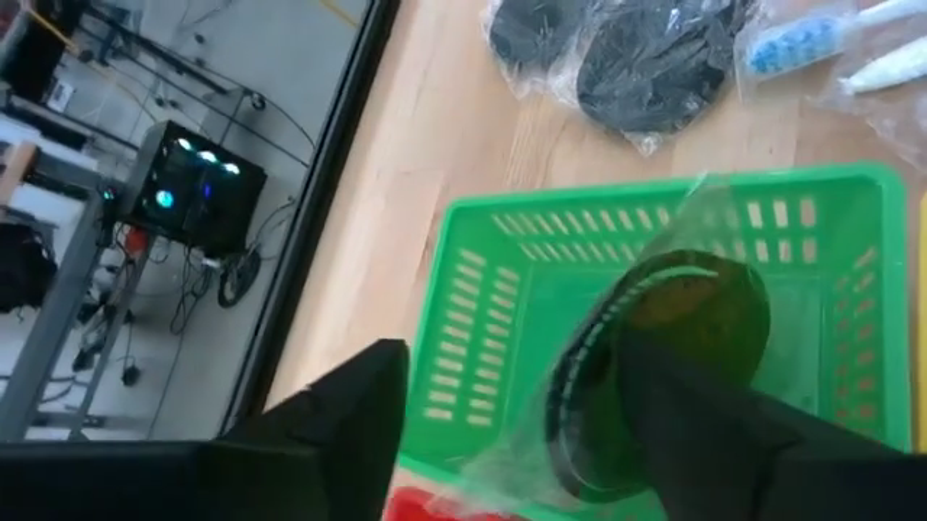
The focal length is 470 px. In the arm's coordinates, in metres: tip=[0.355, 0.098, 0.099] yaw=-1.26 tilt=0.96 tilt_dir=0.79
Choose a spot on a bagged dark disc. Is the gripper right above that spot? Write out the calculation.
Bagged dark disc: pixel (729, 322)
Where the gripper would land: (638, 409)
Gap right in the image ≈ 0.044 m
Gap up in the image ≈ 0.011 m
Image right, in the arm's axes = (cos(yaw), sin(yaw)) = (cos(-1.26), sin(-1.26)) = (0.306, -0.952)
Image up, in the arm's axes = (-sin(yaw), cos(yaw)) = (0.952, 0.306)
Move = gap right × image right + gap up × image up = 0.044 × (0.306, -0.952) + 0.011 × (0.952, 0.306) = (0.024, -0.039) m
New position = tip + move = (0.355, 0.098) + (0.024, -0.039) = (0.379, 0.059) m
Distance to move = √(0.024² + (-0.039)²) = 0.046 m
Lined up (within 0.02 m)? 0.046 ≥ 0.02, so no
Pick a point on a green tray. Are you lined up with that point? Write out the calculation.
Green tray: pixel (507, 310)
Where the gripper would land: (638, 409)
Gap right in the image ≈ -0.051 m
Gap up in the image ≈ 0.050 m
Image right, in the arm's axes = (cos(yaw), sin(yaw)) = (cos(-1.26), sin(-1.26)) = (0.306, -0.952)
Image up, in the arm's axes = (-sin(yaw), cos(yaw)) = (0.952, 0.306)
Move = gap right × image right + gap up × image up = -0.051 × (0.306, -0.952) + 0.050 × (0.952, 0.306) = (0.032, 0.064) m
New position = tip + move = (0.355, 0.098) + (0.032, 0.064) = (0.387, 0.162) m
Distance to move = √(0.032² + 0.064²) = 0.072 m
Lined up (within 0.02 m)? 0.072 ≥ 0.02, so no
